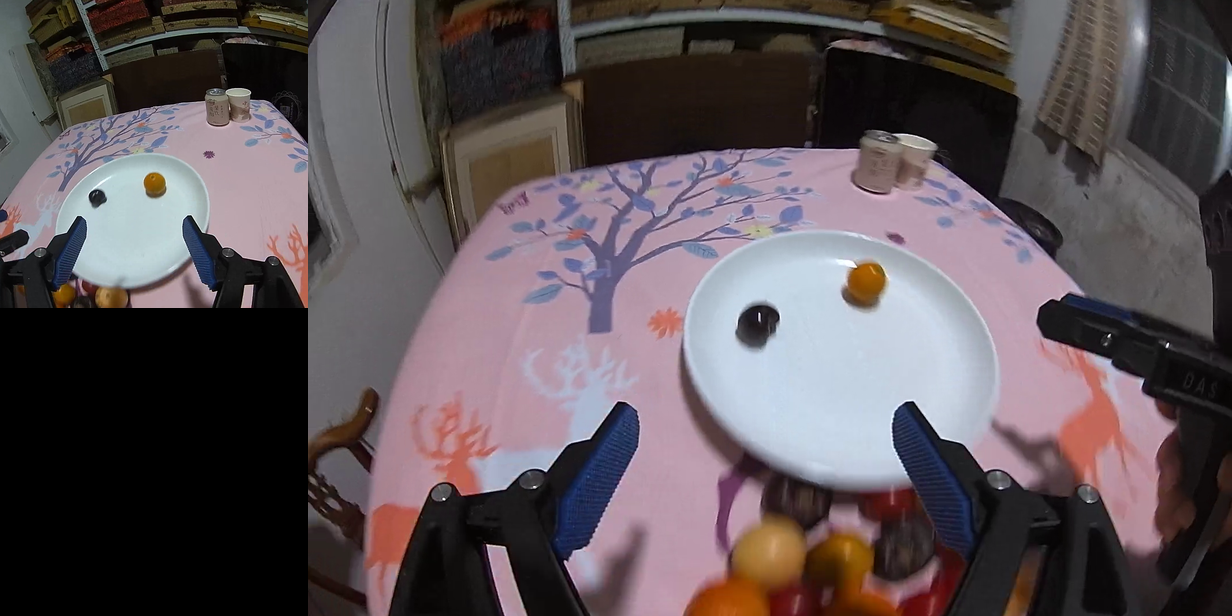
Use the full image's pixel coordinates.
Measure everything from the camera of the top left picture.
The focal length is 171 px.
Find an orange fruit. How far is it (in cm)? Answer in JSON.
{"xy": [154, 182], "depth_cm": 27.7}
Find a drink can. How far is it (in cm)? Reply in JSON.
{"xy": [217, 107], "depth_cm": 37.3}
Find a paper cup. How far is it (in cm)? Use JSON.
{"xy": [240, 105], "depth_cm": 35.5}
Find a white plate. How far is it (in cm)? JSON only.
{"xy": [134, 235], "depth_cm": 25.1}
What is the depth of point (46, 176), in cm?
46.7
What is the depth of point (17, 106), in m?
1.141
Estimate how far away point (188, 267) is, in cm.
19.6
